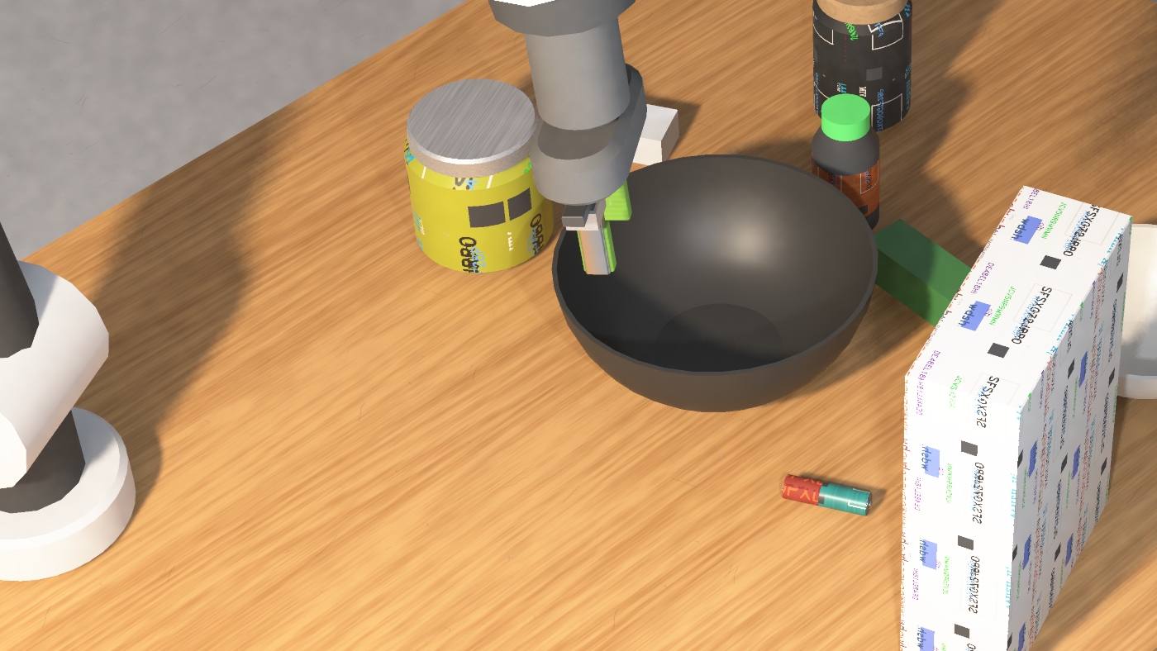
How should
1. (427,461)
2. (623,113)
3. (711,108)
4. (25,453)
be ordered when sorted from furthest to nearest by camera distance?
1. (711,108)
2. (427,461)
3. (25,453)
4. (623,113)

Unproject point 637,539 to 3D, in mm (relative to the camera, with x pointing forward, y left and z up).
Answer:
(1659, -34, -123)

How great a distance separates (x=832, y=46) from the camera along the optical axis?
1854mm

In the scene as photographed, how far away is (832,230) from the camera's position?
1.76 meters

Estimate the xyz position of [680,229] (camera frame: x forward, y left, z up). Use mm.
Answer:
(1796, -63, 60)

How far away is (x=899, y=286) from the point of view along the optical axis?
69.99 inches

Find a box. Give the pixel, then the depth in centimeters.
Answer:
(1012, 427), 141.7 centimeters

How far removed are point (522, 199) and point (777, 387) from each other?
0.23 m

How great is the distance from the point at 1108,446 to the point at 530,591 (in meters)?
0.33

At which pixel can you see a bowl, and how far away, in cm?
(722, 282), 179.7 cm

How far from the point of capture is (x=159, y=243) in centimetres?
187.0

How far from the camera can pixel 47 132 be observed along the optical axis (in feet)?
10.59

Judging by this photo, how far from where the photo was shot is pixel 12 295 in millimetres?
1575

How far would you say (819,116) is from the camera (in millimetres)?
1909

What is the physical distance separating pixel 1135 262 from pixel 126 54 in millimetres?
1799

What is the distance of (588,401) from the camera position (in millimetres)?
1741

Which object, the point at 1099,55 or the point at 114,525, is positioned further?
the point at 1099,55

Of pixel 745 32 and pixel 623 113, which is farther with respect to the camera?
pixel 745 32

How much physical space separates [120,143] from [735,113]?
1419 millimetres
